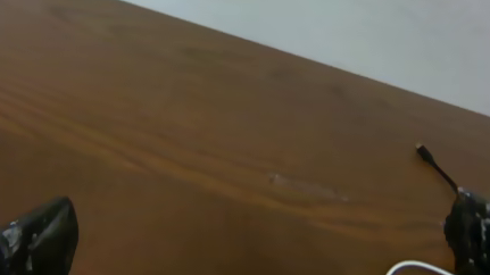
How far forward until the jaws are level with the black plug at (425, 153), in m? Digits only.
0.32
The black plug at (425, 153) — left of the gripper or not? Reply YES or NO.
NO.
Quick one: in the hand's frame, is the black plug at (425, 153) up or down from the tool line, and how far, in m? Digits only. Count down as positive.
0.19
